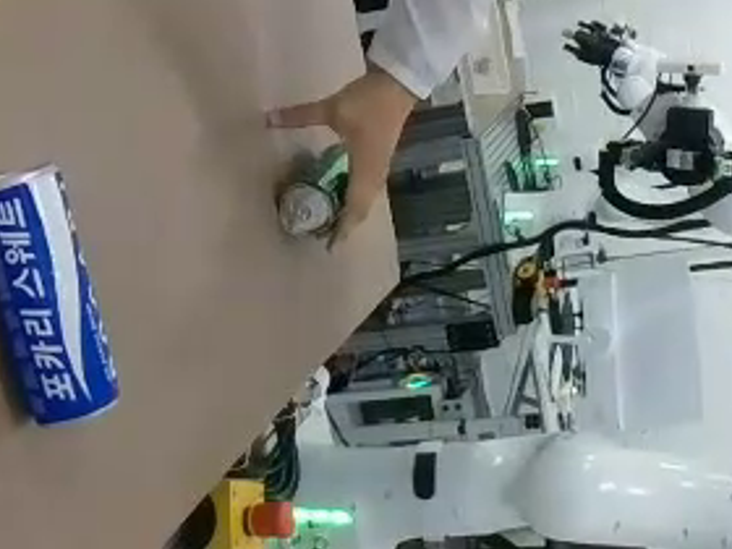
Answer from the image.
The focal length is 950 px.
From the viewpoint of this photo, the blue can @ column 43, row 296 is 469 millimeters away.
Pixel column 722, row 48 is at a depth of 3816 millimeters.
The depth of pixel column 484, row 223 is 2561 millimeters.
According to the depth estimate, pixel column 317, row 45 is 1004 millimeters from the camera.
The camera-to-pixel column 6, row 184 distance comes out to 460 millimeters.
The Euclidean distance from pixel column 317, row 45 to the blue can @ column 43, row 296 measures 604 millimeters.
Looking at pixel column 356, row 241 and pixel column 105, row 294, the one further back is pixel column 356, row 241.
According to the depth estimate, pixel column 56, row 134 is 559 millimeters from the camera.
